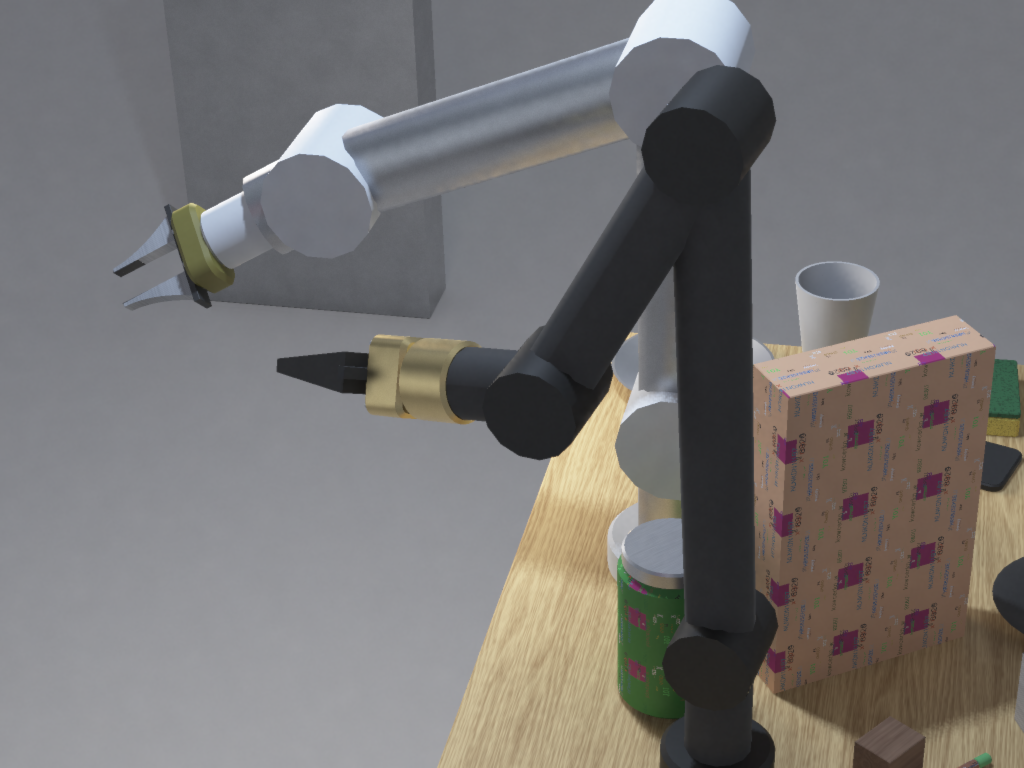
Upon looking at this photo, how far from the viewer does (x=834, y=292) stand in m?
2.099

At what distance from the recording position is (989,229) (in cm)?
435.4

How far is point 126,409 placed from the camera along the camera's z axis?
3.810 m

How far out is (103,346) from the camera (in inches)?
158.33

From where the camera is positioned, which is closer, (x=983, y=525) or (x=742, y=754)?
(x=742, y=754)

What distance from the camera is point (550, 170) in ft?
15.349

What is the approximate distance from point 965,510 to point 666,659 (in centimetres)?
31.6

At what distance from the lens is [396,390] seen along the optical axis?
4.680 feet

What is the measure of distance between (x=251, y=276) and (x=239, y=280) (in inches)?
1.16

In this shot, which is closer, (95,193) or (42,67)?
(95,193)

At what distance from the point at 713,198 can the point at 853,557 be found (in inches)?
17.65

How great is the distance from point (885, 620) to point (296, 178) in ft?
2.018

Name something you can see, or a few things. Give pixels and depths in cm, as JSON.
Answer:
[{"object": "cup", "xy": [835, 303], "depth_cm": 201.8}]

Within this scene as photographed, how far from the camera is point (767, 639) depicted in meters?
1.491

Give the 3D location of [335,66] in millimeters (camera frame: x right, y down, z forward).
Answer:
(-338, -608, 3831)

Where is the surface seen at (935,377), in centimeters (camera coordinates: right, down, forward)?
(32.8, -0.5, 155.0)

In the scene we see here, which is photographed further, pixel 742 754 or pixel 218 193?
pixel 218 193

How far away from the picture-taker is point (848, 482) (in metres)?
1.567
